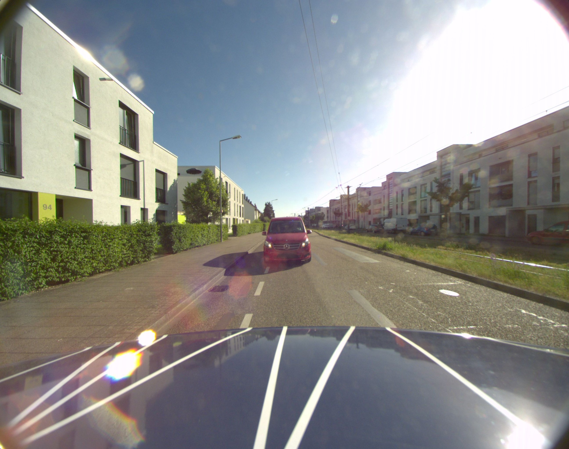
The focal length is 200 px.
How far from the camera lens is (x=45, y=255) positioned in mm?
4399

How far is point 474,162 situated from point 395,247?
87.1 feet

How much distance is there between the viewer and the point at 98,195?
953 cm

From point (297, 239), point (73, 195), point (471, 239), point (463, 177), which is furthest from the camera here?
point (463, 177)

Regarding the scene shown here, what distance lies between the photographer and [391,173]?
4598 centimetres

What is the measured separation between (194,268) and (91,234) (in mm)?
2971

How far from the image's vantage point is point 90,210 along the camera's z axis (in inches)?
364

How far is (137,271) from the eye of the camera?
6675mm

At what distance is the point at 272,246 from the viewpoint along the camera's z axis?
7.52 metres

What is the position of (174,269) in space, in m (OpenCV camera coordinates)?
(-3.90, 1.52, 7.00)

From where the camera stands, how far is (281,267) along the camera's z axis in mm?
7847

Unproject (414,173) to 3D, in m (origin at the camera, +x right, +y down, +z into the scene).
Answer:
(26.03, -10.83, 40.50)

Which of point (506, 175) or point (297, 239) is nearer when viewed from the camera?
point (297, 239)

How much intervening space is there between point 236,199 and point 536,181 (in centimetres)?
3857

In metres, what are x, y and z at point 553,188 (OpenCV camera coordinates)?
(25.34, -3.60, 18.88)

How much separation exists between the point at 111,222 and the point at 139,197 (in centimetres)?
255

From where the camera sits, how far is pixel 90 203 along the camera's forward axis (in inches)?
363

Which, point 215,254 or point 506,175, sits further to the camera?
point 506,175

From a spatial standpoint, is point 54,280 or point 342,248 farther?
point 342,248

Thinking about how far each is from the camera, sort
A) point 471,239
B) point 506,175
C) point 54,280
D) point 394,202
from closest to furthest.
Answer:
point 54,280 < point 471,239 < point 506,175 < point 394,202

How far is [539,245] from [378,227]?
16.7 m

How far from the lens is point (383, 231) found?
99.0 ft

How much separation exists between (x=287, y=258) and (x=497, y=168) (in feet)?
106
